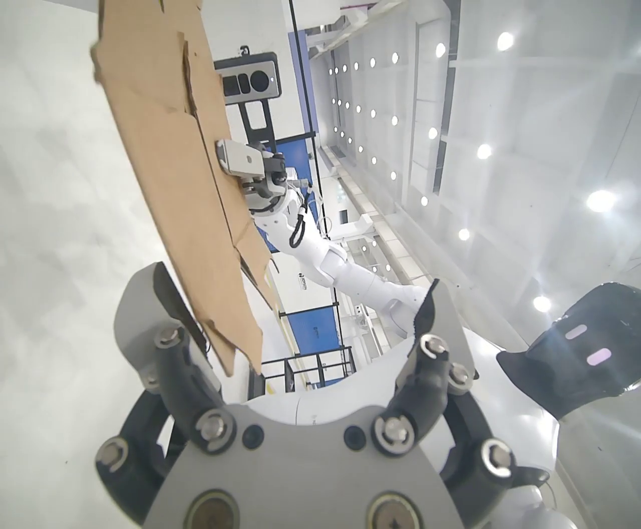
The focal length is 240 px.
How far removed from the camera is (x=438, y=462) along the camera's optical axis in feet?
1.13

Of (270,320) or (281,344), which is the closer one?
(270,320)

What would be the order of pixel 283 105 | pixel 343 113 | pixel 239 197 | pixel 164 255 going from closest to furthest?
pixel 239 197 < pixel 164 255 < pixel 283 105 < pixel 343 113

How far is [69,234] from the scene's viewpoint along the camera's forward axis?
28.1cm

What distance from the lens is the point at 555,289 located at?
3112 mm

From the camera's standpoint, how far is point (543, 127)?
2.75 metres

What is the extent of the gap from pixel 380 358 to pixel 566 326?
0.34 meters

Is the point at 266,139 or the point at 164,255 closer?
the point at 266,139

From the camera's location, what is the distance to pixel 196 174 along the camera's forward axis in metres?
0.12

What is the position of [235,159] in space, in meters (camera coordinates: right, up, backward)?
(-0.049, 0.076, -0.163)

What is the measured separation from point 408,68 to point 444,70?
88.7 centimetres

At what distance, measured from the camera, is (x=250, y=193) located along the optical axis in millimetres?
229

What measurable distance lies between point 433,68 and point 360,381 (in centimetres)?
559.2

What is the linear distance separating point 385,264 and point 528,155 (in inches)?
145.98

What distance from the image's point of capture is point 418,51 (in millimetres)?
4167

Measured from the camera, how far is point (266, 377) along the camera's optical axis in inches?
109.87

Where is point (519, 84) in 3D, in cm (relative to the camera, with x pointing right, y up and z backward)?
(278.8, 241.0, -284.8)

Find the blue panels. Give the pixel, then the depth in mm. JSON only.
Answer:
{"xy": [321, 327], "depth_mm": 4506}
